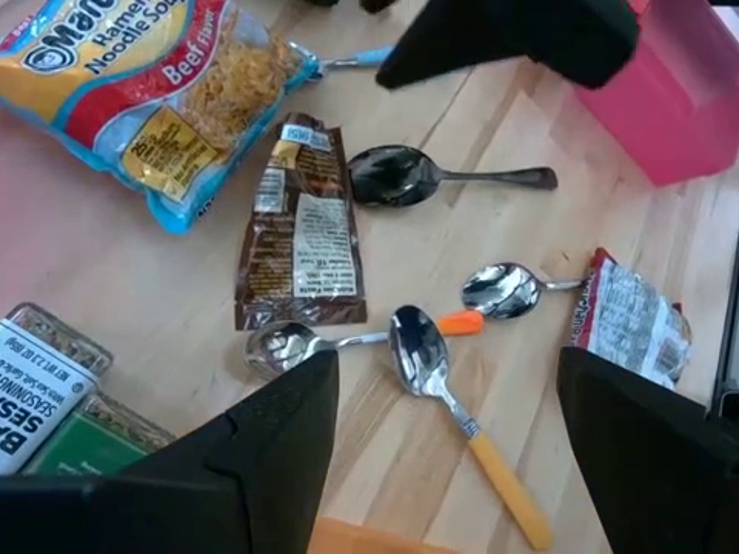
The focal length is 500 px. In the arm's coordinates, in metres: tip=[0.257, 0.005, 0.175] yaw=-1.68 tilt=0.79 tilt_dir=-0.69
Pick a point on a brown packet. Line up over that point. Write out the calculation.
Brown packet: at (300, 276)
Spot straight below the gripper: (256, 403)
Error right in the image ~ 0.019 m
Error up in the image ~ 0.074 m
Image right, in the arm's axes = (cos(yaw), sin(yaw)) = (cos(-1.68), sin(-1.68)) = (-0.109, -0.994)
Image up, in the arm's axes = (-sin(yaw), cos(yaw)) = (0.994, -0.109)
Move = error right * image right + error up * image up = 0.019 * (-0.109, -0.994) + 0.074 * (0.994, -0.109) = (0.071, -0.027) m
Goal = tip + move = (0.257, 0.005) + (0.071, -0.027) = (0.328, -0.022) m
Distance to move = sqrt(0.071**2 + (-0.027)**2) = 0.076 m
Already lined up (within 0.02 m)? 0.076 >= 0.02, so no
